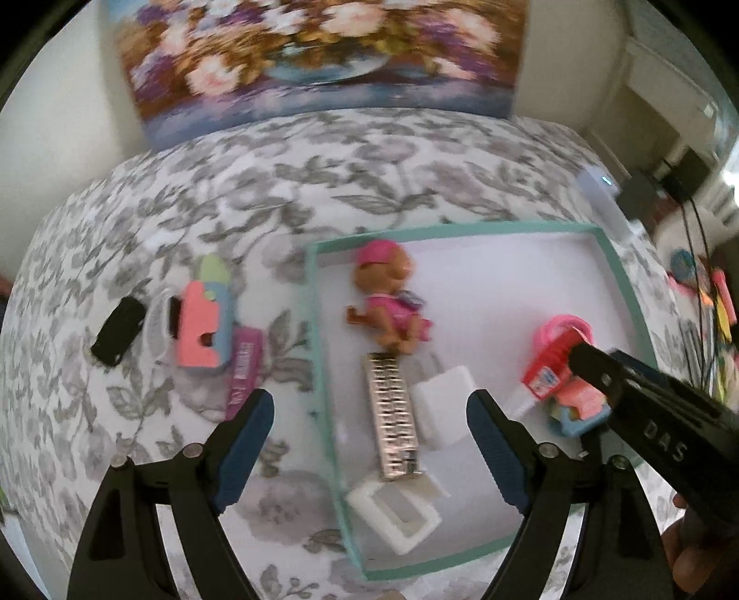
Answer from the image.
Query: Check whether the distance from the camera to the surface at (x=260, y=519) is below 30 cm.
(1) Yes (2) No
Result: 1
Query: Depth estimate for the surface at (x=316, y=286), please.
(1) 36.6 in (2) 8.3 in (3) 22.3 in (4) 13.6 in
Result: 2
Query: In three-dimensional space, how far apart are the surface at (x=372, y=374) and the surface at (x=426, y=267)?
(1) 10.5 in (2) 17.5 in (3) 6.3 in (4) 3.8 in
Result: 4
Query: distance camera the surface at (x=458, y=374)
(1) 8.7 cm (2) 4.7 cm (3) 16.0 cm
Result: 3
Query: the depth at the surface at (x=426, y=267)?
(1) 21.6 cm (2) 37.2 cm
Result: 1
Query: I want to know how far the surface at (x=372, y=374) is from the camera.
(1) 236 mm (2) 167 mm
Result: 2
